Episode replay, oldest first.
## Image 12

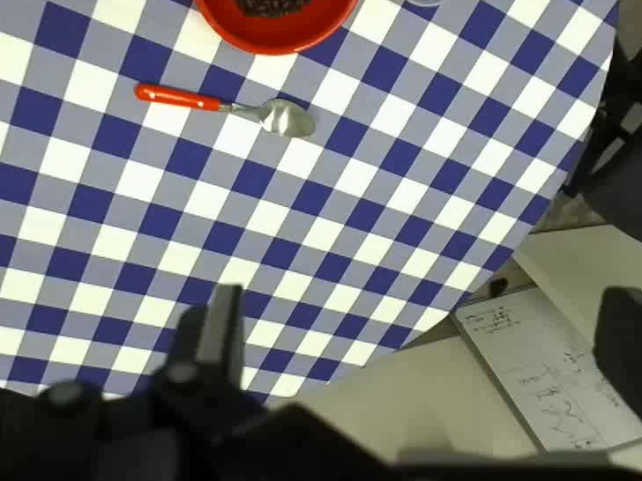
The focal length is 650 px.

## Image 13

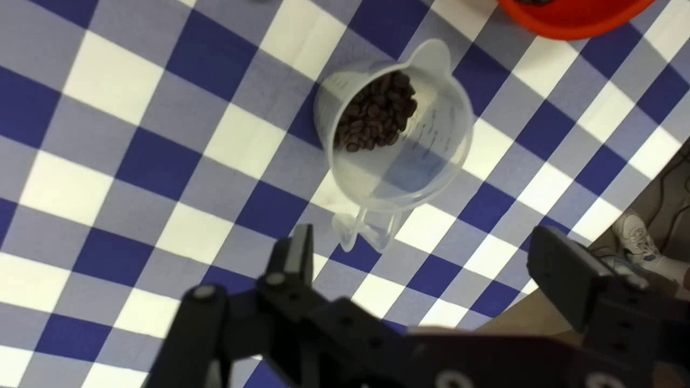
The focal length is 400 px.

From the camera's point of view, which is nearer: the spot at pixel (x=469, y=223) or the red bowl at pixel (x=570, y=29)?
the red bowl at pixel (x=570, y=29)
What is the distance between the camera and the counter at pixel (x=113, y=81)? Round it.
25 cm
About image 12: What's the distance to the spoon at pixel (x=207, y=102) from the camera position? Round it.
66 cm
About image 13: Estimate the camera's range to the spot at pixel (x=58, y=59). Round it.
24 cm
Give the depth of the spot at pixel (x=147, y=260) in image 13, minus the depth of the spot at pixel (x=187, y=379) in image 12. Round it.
19 cm
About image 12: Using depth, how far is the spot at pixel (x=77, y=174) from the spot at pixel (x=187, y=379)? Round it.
62 cm
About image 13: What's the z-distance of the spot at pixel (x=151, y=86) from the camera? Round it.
26 cm
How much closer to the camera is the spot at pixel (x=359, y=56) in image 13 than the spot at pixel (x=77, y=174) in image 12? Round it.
40 cm
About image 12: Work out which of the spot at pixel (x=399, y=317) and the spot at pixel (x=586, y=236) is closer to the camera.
the spot at pixel (x=399, y=317)
